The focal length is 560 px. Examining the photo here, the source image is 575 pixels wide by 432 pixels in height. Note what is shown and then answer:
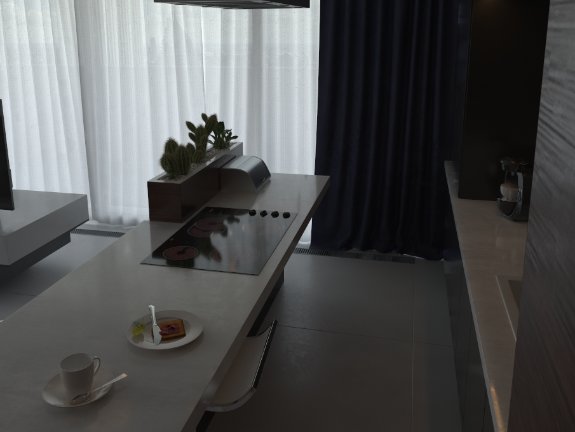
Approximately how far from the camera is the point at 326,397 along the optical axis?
2.75 metres

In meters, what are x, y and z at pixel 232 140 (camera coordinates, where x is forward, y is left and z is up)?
(4.48, 0.44, 0.61)

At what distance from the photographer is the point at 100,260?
2.35m

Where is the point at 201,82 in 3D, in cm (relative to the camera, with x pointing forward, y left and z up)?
(435, 68, 105)

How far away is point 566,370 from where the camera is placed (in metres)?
0.45

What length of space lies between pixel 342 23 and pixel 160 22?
1.46 metres

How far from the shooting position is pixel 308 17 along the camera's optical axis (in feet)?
13.3

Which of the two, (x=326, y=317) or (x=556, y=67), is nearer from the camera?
(x=556, y=67)

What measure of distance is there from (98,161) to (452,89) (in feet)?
9.58

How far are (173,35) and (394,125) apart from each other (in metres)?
1.87

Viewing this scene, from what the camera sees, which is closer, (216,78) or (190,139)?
(190,139)

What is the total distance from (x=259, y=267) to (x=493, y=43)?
1712mm

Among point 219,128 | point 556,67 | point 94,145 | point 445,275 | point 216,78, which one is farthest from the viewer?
point 94,145

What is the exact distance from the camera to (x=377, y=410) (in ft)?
8.76

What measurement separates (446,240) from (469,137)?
3.40 feet

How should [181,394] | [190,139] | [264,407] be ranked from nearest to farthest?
[181,394], [264,407], [190,139]

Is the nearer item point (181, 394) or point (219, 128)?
point (181, 394)

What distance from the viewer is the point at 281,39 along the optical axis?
4.07 metres

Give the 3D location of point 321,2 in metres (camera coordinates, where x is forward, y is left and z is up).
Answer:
(3.90, -0.24, 1.52)

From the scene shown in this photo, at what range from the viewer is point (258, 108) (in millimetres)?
4324

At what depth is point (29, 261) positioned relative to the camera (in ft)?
12.6

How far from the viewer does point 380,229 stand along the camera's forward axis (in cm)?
434

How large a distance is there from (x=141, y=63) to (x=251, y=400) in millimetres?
2880
